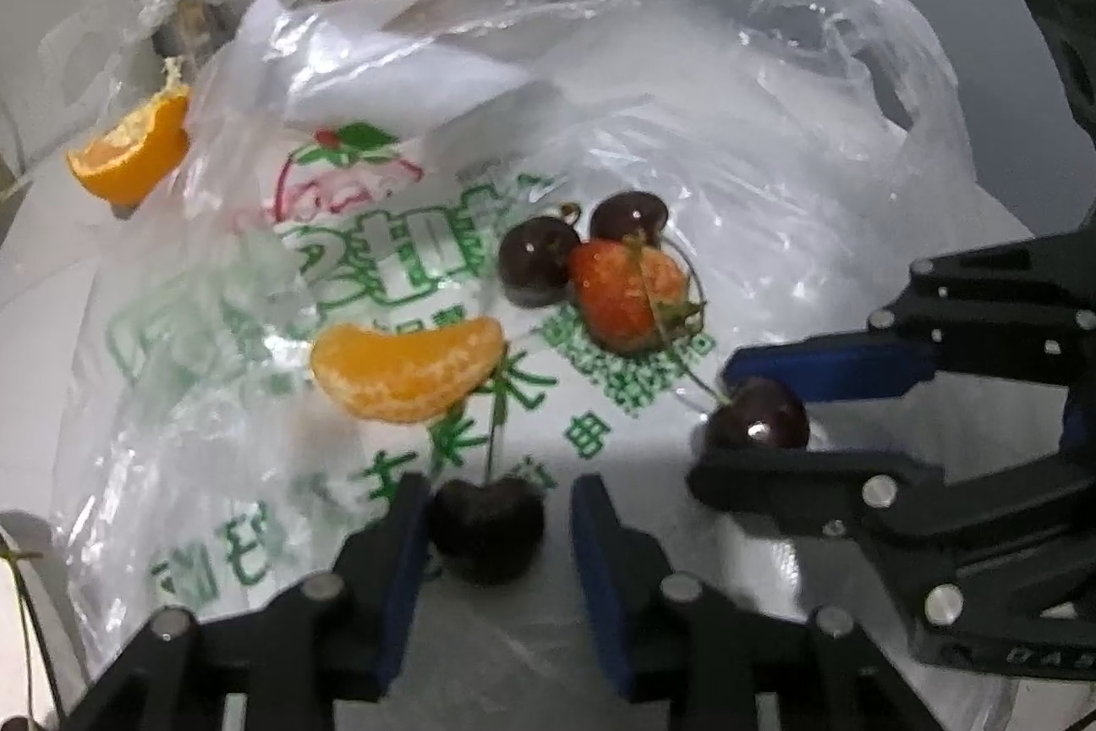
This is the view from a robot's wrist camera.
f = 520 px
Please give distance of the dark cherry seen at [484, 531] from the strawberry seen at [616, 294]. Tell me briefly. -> Around 70 millimetres.
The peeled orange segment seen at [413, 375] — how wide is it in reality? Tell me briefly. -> Approximately 25 millimetres.
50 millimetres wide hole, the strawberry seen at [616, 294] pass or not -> yes
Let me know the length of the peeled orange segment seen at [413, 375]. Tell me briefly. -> 51 millimetres or so.
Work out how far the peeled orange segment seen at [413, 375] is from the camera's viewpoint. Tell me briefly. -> Depth: 135 millimetres.
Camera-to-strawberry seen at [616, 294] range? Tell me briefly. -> Somewhere near 135 millimetres.
